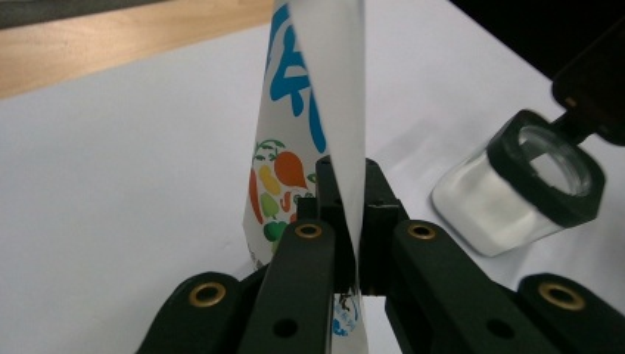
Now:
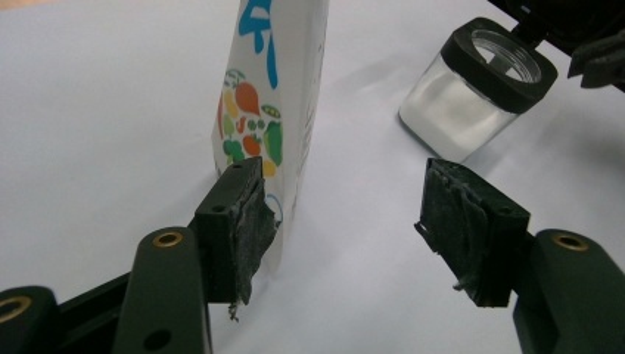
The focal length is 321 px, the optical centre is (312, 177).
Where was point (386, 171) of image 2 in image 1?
hidden
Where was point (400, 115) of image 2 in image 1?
[432, 200]
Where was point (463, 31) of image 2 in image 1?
[511, 133]
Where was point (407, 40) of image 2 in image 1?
[434, 102]
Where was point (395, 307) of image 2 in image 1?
out of view
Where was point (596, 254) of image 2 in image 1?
on the gripper
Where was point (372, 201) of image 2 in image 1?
hidden
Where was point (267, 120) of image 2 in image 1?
moved
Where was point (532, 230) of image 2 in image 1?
hidden
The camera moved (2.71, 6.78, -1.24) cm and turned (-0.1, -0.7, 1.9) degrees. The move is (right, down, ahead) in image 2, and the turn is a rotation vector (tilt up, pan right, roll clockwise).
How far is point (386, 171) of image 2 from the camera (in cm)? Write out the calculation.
Same point in image 1: hidden, so can't triangulate
Depth: about 24.2 cm
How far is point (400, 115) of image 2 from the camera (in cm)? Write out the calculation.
Same point in image 1: (432, 200)
Lens distortion: small
Without the rotation = (432, 200) rotated by (0.1, 0.7, -1.9) degrees = (437, 195)
Parallax in y = 195 - 115 = 80 px
Pixels from centre = 195 - 177 = 18 px
Depth = (focal length * move down - pixels from centre * move ahead) / parallax = (321 * 6.78 - 18 * (-1.24)) / 80 = (2176.38 - (-22.32)) / 80 = 2198.7 / 80 = 27.5 cm
